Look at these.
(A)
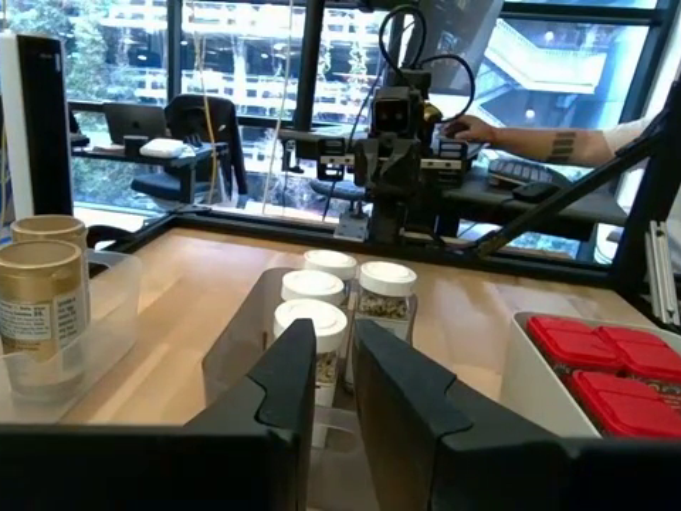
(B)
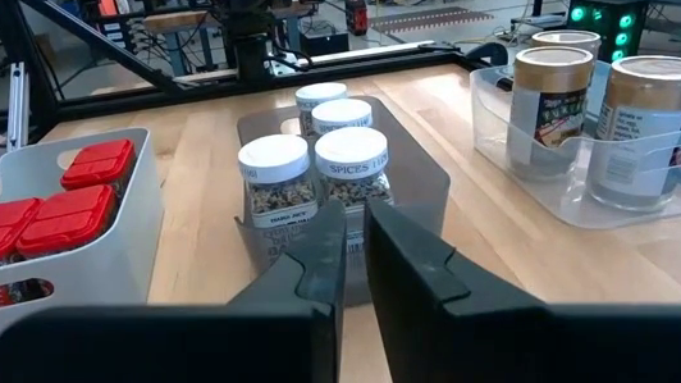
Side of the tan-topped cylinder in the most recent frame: right.
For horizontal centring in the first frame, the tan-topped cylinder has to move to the right.
